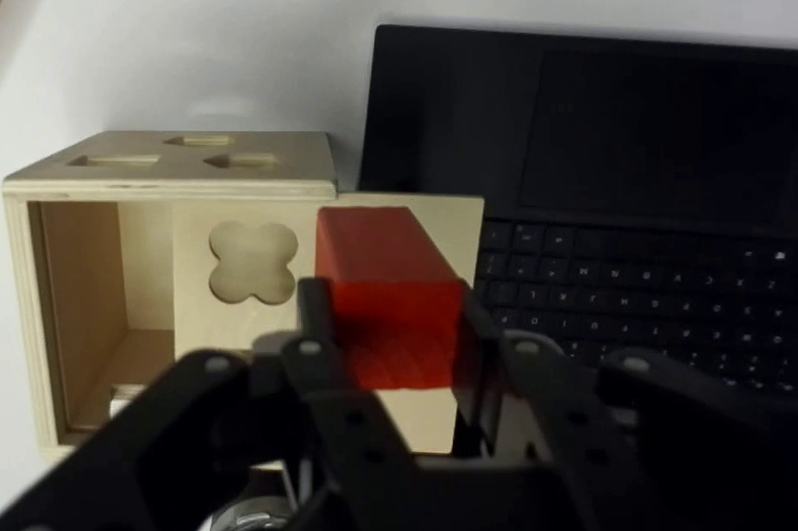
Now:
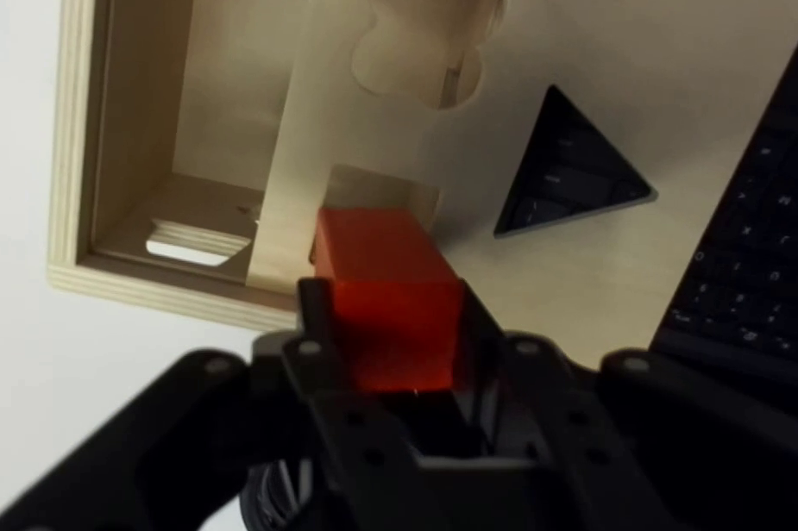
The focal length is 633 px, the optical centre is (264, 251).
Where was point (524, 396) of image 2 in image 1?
on the gripper
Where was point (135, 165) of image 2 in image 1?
[93, 348]
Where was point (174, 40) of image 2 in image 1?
[108, 244]
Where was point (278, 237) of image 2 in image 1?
hidden
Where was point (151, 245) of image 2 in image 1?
[113, 406]
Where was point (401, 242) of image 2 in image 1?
moved
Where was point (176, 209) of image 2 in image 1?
[130, 369]
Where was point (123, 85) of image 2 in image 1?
[71, 307]
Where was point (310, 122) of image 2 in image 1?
[193, 324]
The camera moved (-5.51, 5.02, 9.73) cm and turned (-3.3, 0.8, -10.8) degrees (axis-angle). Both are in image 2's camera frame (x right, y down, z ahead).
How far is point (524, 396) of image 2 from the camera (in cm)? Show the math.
In image 1: it moves with the camera, so can't triangulate
Depth ≈ 10.4 cm
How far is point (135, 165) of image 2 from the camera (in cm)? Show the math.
In image 1: (93, 348)
Lens distortion: small
With the camera's turn undone = (93, 348) rotated by (3.3, -0.8, 10.8) degrees = (73, 277)
Parallax in y = 277 - 165 = 112 px
Pixels from centre = 277 - 251 = 26 px
Depth = (focal length * move down - pixels from centre * move ahead) / parallax = (633 * 5.02 - 26 * 9.73) / 112 = (3177.66 - 252.98) / 112 = 2924.68 / 112 = 26.1 cm
